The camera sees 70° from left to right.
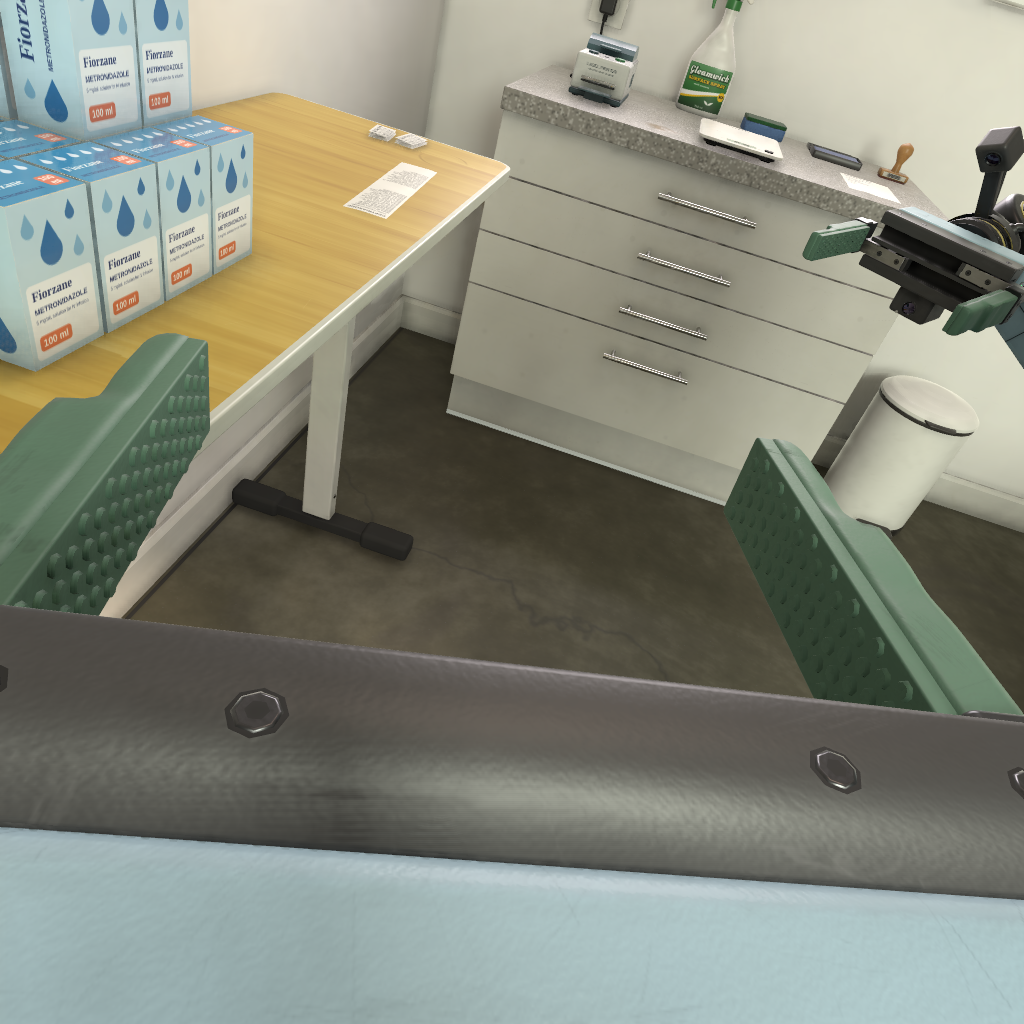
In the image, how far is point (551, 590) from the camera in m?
1.53

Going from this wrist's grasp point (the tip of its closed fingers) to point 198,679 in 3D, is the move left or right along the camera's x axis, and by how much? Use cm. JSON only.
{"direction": "left", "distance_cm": 2.1}

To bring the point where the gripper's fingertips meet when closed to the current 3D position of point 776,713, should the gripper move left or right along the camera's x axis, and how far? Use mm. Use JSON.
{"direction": "right", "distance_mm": 30}

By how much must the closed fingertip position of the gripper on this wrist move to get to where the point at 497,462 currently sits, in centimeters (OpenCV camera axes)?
(-3.2, -10.9, 169.4)

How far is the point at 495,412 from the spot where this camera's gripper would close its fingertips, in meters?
1.80

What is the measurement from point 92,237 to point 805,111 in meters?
1.77

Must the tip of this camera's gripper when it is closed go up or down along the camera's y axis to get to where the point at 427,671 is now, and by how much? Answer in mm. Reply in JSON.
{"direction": "down", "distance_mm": 31}

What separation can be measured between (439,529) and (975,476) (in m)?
1.63

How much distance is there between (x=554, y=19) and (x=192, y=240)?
155.3cm

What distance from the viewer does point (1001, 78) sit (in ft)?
5.32

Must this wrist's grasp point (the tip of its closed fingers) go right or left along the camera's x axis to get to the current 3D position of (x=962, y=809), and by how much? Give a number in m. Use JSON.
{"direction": "right", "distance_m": 0.045}

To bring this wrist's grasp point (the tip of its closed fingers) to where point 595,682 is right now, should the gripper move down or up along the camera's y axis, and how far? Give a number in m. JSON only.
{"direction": "down", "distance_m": 0.032}

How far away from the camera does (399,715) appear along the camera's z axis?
0.06 meters

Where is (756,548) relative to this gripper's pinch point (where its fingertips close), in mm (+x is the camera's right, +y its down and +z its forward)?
(54, 24, -4)

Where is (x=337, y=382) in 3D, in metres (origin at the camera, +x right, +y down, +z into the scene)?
(-0.308, -0.228, 1.289)

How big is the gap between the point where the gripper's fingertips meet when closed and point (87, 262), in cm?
45.7

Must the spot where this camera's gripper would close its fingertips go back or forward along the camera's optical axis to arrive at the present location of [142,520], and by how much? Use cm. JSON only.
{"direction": "back", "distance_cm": 3.8}

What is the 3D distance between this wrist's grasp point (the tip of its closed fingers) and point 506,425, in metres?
1.81

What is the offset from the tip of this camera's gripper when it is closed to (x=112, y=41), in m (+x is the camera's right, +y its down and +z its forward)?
(-0.275, -0.313, 0.359)

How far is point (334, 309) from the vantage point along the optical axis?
0.64m
